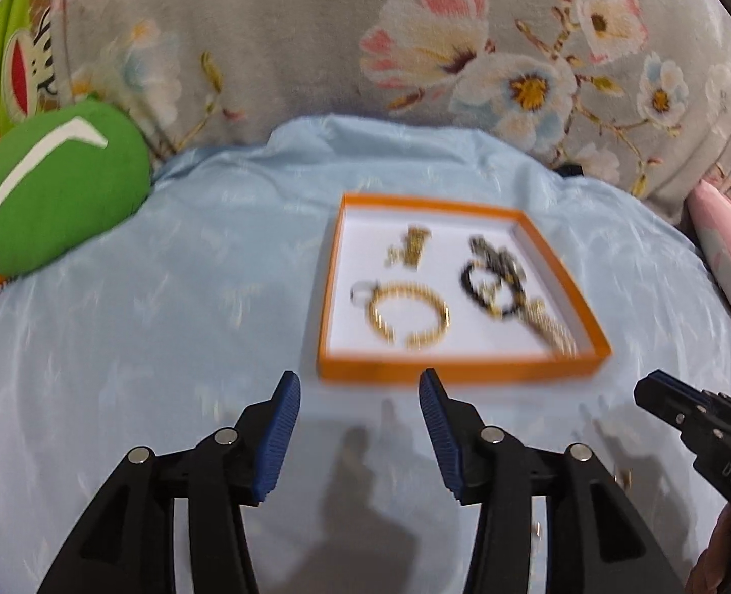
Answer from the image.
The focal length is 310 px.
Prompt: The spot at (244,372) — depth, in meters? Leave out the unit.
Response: 0.183

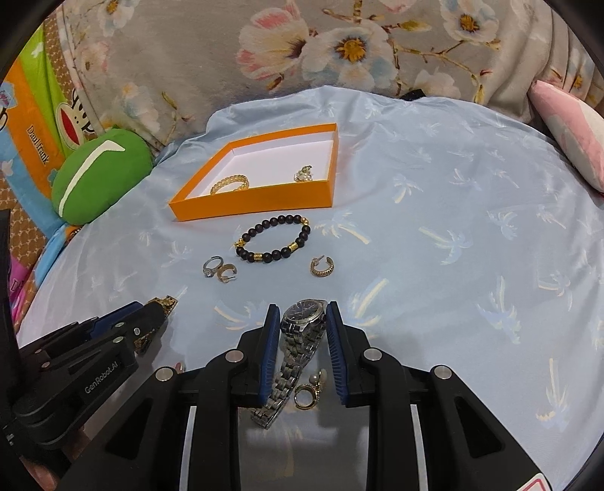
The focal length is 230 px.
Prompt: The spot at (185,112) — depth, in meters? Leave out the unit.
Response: 0.487

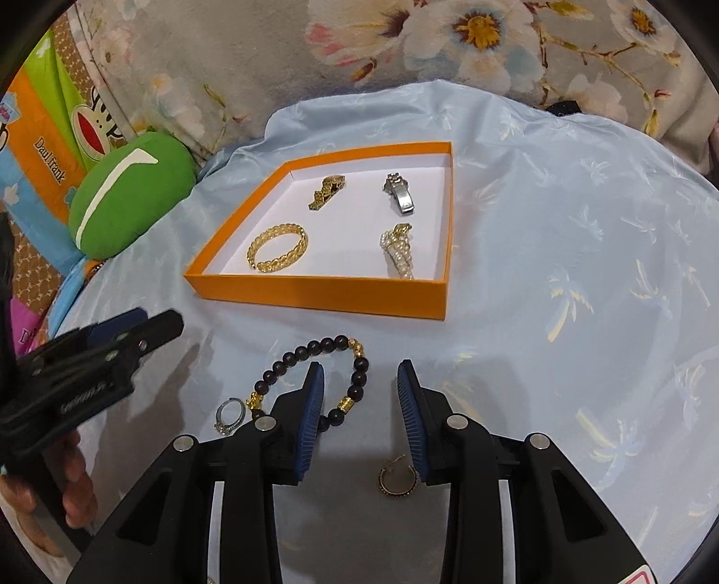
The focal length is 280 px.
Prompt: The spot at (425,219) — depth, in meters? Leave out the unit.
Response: 0.215

